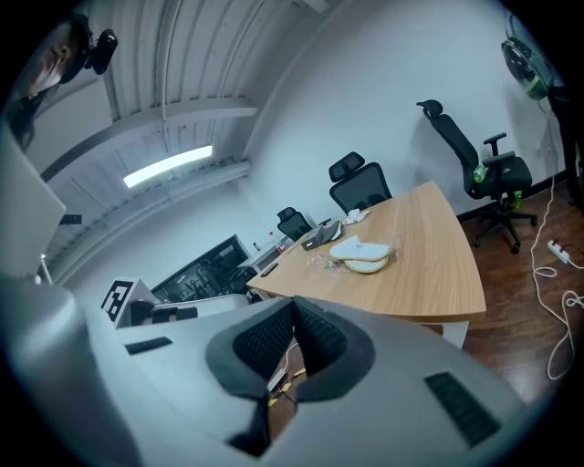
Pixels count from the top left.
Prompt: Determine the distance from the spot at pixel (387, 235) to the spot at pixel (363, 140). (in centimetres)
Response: about 141 centimetres

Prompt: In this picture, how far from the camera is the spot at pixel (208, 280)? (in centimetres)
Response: about 248 centimetres

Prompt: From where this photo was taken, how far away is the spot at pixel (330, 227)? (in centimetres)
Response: about 90 centimetres

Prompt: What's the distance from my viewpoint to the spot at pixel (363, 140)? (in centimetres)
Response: about 127 centimetres

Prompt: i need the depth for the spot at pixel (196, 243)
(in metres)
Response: about 2.51 metres

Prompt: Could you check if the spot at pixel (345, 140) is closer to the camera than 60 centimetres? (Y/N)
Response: N

